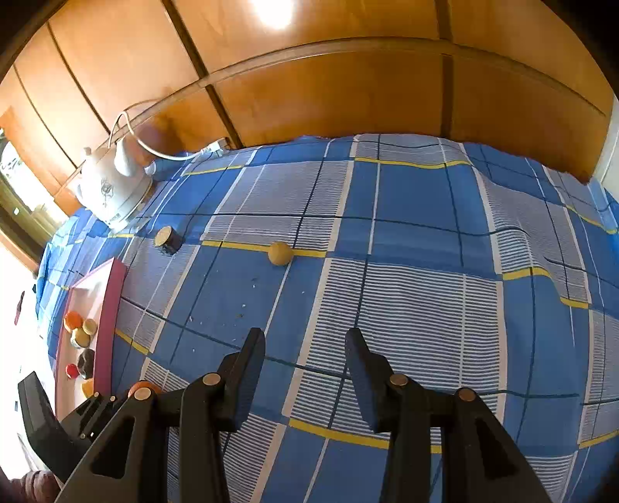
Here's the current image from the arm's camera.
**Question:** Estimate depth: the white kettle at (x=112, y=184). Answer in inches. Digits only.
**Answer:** 12.7

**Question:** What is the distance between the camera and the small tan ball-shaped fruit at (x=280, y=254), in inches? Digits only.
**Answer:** 9.0

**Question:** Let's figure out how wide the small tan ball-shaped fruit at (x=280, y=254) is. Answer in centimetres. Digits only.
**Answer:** 2.5

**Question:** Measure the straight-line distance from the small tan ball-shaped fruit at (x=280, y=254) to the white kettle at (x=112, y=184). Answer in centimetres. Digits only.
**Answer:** 38.8

